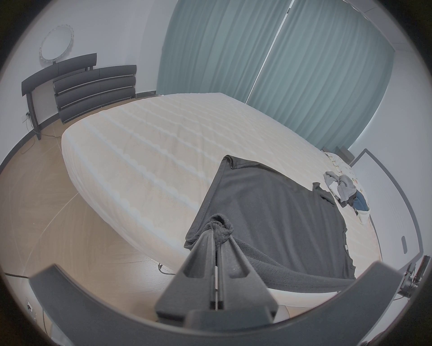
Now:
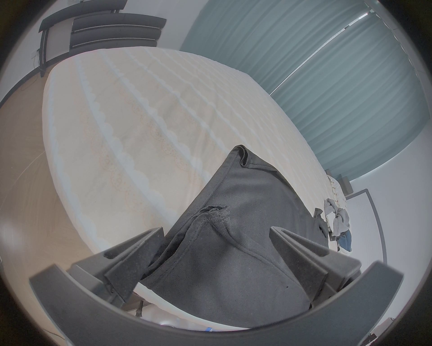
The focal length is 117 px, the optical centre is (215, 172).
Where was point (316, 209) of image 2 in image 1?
[314, 183]
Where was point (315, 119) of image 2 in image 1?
[293, 107]
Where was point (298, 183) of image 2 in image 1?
[286, 168]
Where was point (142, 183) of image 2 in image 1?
[174, 192]
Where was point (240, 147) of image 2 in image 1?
[227, 156]
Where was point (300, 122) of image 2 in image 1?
[281, 116]
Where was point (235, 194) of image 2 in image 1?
[231, 186]
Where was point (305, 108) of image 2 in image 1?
[281, 102]
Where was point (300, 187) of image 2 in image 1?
[290, 170]
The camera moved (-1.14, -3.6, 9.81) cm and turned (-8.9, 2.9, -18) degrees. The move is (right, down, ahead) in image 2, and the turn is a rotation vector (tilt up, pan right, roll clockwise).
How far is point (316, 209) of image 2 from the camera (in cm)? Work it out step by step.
Same point in image 1: (314, 183)
Lens distortion: too large to triangulate
Depth by eye ≈ 36.8 cm
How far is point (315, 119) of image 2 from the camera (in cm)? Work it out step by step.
Same point in image 1: (293, 107)
Lens distortion: too large to triangulate
Depth by eye ≈ 105.4 cm
